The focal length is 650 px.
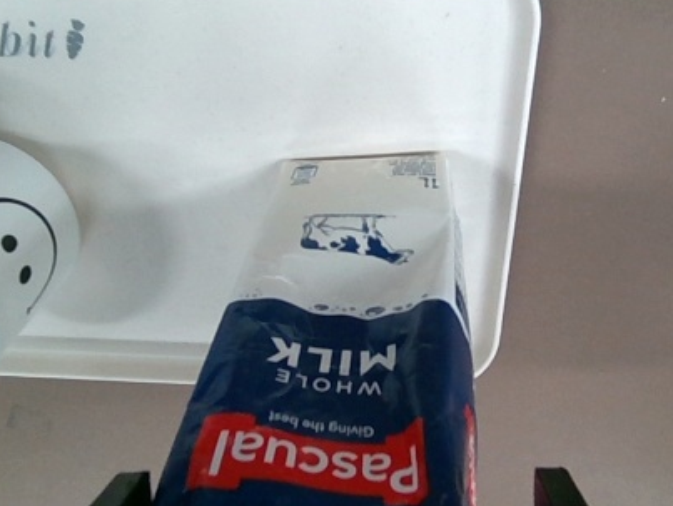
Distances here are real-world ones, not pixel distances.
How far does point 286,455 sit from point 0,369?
27.8 centimetres

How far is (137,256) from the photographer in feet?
1.07

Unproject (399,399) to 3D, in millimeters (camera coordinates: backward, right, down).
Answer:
(-159, 16, 36)

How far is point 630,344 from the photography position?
32.9 cm

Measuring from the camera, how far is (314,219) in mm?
243

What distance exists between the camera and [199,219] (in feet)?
1.03

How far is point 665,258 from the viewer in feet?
0.99

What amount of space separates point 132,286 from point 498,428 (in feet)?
0.70

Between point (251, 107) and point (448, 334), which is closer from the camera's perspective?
point (448, 334)

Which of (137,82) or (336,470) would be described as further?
(137,82)

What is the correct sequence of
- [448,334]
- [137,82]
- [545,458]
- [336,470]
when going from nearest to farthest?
1. [336,470]
2. [448,334]
3. [137,82]
4. [545,458]

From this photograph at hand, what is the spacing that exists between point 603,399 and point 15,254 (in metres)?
0.30

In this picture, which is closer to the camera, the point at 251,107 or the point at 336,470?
the point at 336,470

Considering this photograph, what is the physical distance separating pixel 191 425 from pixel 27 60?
0.20m

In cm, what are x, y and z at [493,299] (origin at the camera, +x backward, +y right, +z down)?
(-31.5, 7.8, 2.3)

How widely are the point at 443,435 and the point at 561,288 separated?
0.630 feet

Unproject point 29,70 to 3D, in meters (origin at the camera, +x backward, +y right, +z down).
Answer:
(-0.286, -0.132, -0.078)

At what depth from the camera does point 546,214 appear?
0.980 ft

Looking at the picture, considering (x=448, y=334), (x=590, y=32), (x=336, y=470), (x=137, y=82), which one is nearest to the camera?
(x=336, y=470)

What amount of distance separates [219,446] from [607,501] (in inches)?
12.72

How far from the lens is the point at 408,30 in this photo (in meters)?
0.26

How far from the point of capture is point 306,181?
0.27m

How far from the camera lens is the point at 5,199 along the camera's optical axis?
0.876 feet
